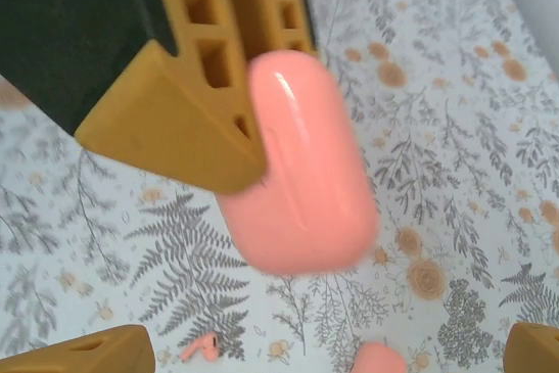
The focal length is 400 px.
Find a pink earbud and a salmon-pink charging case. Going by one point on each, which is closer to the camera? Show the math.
Pink earbud: at (206, 342), depth ≈ 32.0 cm
Salmon-pink charging case: at (307, 220), depth ≈ 10.1 cm
Compare the depths: 10.1 < 32.0
Closer to the camera: salmon-pink charging case
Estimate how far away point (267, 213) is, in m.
0.104
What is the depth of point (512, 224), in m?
0.463
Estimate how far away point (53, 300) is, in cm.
31.5
